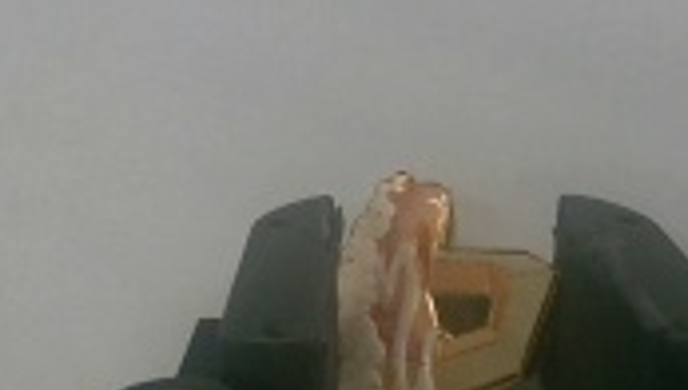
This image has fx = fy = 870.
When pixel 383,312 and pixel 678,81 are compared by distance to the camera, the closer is pixel 383,312.
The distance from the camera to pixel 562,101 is 12.7 cm.
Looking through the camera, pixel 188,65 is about 13.9 cm away.
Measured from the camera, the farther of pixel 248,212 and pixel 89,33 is pixel 89,33.
